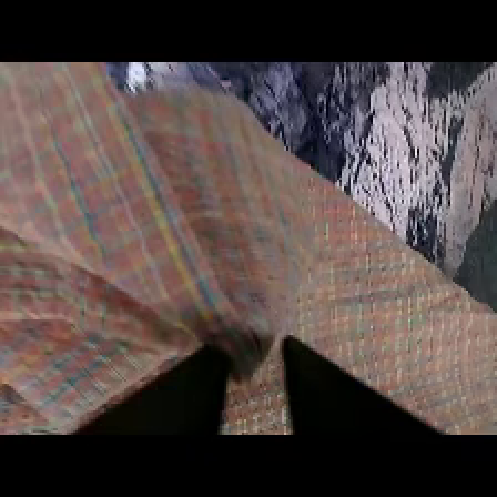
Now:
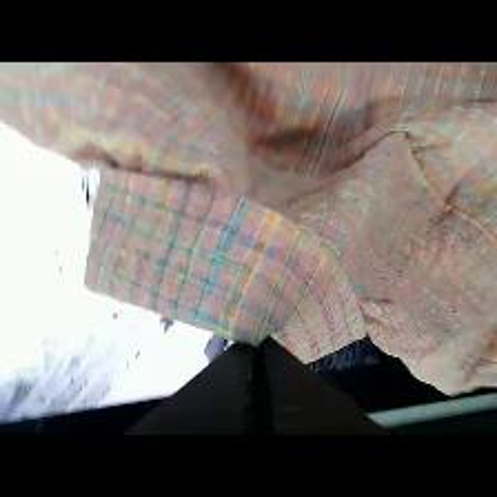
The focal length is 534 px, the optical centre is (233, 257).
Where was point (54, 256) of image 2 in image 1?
out of view
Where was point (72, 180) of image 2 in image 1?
out of view
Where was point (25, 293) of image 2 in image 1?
out of view
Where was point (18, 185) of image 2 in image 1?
out of view
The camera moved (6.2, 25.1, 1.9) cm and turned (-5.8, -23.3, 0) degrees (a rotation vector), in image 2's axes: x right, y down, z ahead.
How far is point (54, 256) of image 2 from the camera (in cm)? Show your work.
Match in image 1: out of view, so can't triangulate
Depth by eye ≈ 35.9 cm
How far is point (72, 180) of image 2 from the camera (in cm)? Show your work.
Match in image 1: out of view, so can't triangulate
Depth by eye ≈ 35.0 cm
